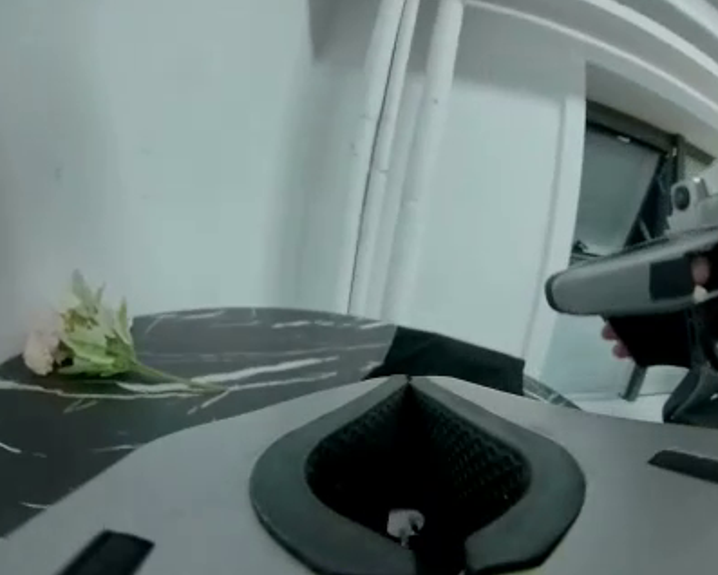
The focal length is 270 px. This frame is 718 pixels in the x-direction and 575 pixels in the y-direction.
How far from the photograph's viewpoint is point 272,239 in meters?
0.954

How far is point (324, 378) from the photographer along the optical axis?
1.275 feet

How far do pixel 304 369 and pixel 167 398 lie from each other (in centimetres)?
18.5

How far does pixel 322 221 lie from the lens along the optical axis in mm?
973

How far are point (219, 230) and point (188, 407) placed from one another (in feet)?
1.620

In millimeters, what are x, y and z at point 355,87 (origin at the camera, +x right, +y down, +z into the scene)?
(-33, -728, 846)

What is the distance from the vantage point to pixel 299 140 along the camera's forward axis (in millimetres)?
916

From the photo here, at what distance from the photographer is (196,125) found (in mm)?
479

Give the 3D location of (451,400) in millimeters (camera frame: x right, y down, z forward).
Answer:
(32, 41, 93)

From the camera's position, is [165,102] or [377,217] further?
[377,217]

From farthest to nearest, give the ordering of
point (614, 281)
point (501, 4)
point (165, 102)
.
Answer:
point (501, 4) → point (165, 102) → point (614, 281)

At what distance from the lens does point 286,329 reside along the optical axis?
20.48 inches

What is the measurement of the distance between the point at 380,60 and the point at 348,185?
1.303 ft

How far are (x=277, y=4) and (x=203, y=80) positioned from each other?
390 millimetres

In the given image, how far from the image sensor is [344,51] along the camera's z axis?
32.18 inches

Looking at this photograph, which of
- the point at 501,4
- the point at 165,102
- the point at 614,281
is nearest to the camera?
the point at 614,281

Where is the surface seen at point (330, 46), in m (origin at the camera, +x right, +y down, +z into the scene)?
(-0.143, -0.922, 0.821)

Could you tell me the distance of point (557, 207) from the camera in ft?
2.717

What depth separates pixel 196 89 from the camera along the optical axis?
439mm

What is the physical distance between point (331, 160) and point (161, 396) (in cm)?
87.3

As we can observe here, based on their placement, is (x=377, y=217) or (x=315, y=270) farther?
(x=315, y=270)

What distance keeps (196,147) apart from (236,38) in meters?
0.285

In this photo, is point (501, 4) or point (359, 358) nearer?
point (359, 358)
